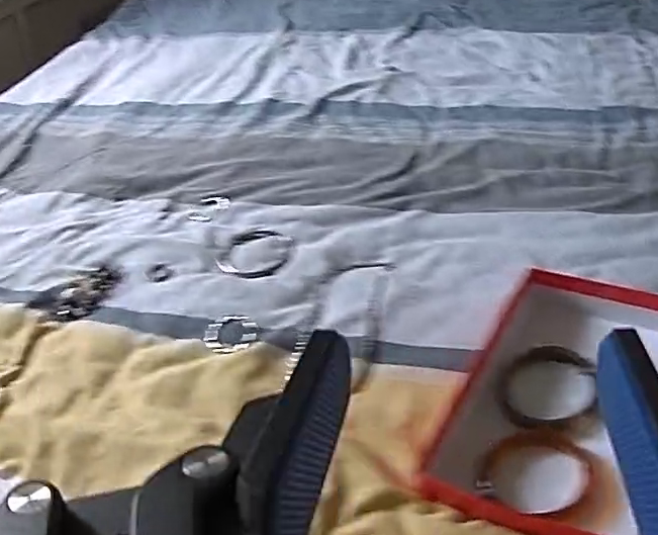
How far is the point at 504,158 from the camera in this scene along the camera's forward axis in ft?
2.272

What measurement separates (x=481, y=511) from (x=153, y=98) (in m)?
0.862

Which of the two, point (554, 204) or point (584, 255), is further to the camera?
point (554, 204)

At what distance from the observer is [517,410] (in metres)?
0.422

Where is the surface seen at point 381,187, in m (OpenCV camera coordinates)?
(0.058, -0.089, 0.686)

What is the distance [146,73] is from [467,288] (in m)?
0.833

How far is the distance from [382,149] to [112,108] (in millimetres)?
508

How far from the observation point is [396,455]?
0.419m

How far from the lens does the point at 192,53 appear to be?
116.2cm

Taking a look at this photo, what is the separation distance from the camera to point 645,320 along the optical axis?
447 millimetres

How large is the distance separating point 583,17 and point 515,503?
100.4 centimetres

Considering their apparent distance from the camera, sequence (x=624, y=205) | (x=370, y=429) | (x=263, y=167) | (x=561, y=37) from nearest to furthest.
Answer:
1. (x=370, y=429)
2. (x=624, y=205)
3. (x=263, y=167)
4. (x=561, y=37)

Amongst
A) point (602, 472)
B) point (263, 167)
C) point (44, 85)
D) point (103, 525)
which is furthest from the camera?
point (44, 85)

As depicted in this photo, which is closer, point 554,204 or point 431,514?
point 431,514

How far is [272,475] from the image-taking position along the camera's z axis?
0.275 feet

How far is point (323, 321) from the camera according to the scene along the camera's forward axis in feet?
1.754

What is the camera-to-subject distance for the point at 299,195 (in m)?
0.698

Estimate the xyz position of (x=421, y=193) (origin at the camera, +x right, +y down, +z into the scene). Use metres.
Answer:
(0.100, -0.079, 0.661)

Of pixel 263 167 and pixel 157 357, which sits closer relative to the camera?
pixel 157 357

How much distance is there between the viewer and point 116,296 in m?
0.605

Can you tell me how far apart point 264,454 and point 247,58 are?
1.089 metres

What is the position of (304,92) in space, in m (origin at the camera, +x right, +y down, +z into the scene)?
(-0.042, -0.263, 0.923)

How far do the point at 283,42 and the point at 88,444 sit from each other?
876mm
